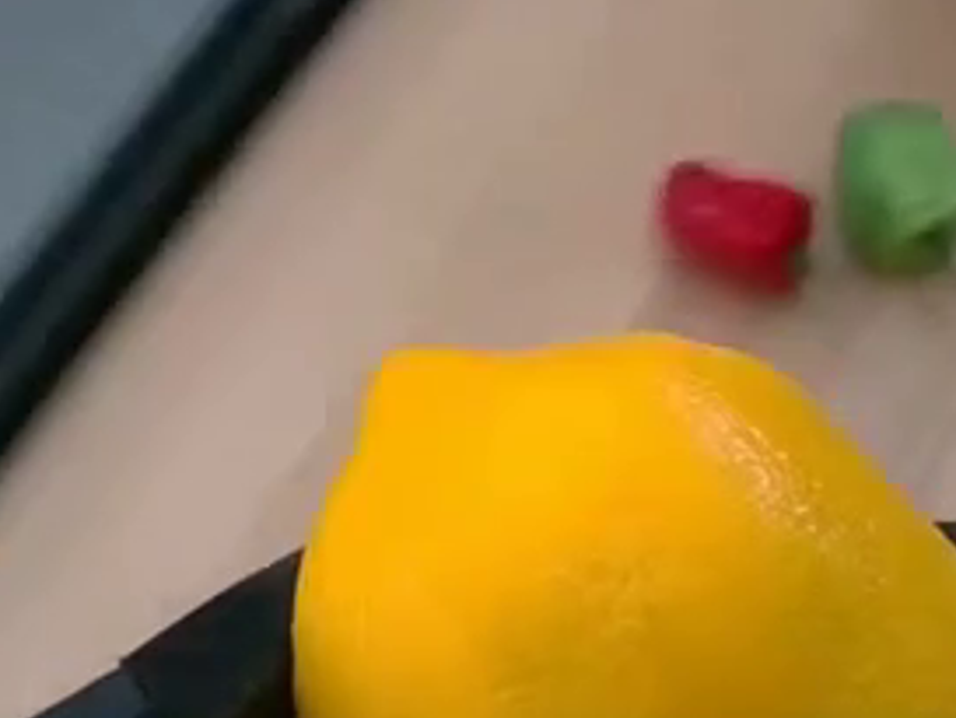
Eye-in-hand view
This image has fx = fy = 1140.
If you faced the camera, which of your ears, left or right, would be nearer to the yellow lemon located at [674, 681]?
Left.
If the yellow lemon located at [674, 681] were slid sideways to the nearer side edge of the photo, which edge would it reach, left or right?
Right.
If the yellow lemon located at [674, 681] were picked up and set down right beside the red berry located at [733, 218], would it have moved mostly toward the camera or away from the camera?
Away from the camera.
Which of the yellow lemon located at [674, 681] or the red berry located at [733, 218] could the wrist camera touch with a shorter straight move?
The yellow lemon.
